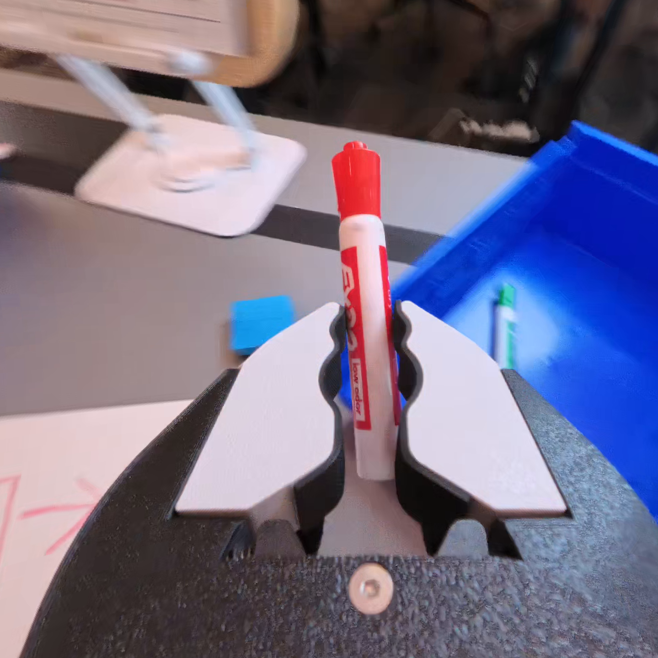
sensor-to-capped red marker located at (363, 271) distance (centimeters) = 12.9
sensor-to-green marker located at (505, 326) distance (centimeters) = 29.7
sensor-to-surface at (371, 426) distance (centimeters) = 12.7
